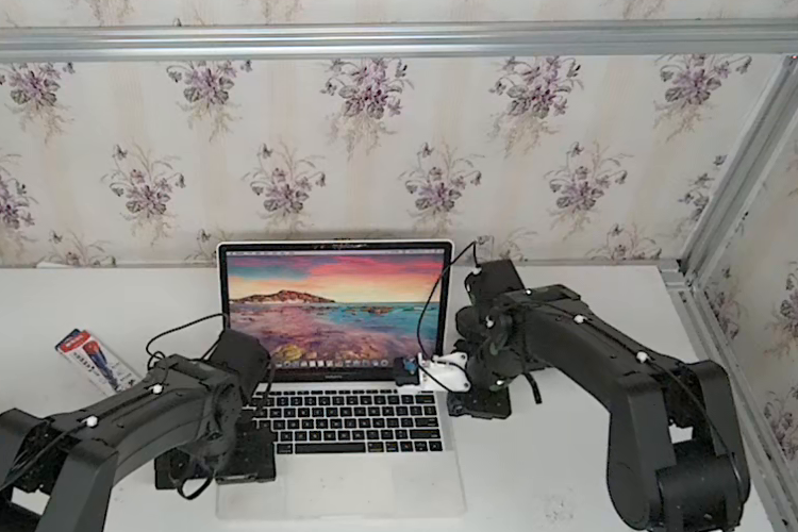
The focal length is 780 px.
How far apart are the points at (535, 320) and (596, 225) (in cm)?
52.8
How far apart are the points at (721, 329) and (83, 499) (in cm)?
107.2
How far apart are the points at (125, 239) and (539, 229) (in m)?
0.66
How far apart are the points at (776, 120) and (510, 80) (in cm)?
36.2
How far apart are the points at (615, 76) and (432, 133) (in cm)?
25.0
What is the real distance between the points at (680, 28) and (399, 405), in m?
0.59
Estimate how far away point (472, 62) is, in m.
1.03
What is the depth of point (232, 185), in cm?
116.8
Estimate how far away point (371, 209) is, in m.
1.19
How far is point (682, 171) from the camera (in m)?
1.16
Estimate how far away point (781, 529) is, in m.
0.97
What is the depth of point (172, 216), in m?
1.20
